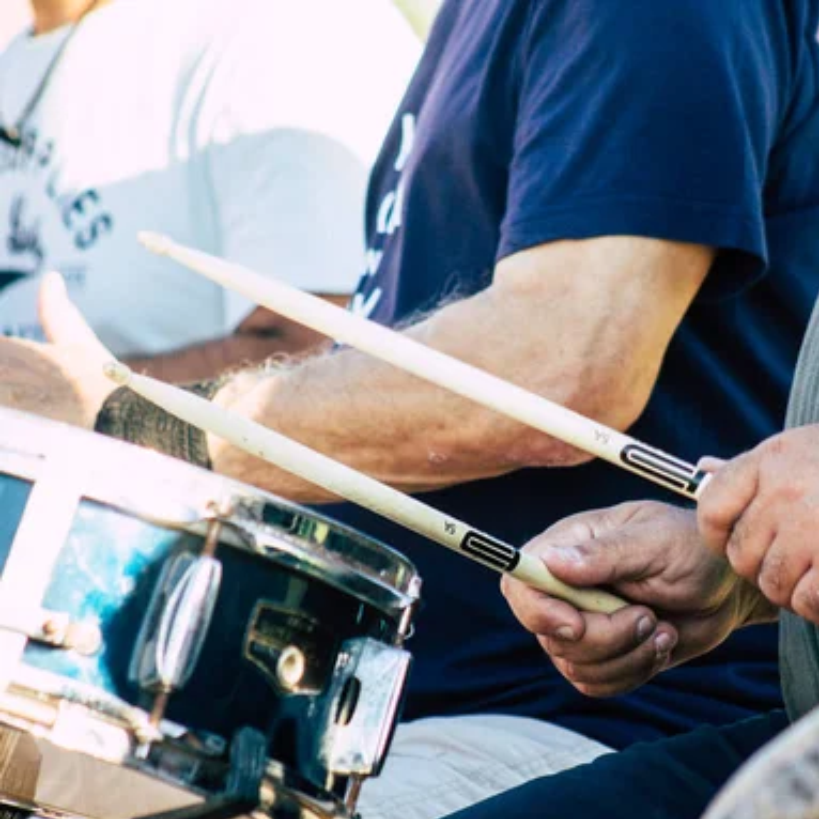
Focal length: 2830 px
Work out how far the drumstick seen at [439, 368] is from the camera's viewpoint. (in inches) approximately 49.2 inches
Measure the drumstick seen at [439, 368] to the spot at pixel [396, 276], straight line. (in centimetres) approximately 36.8 centimetres
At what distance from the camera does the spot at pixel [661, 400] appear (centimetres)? approximately 155.8 centimetres
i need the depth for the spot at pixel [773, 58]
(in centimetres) approximately 152.7 centimetres
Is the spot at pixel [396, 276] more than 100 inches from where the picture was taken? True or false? false
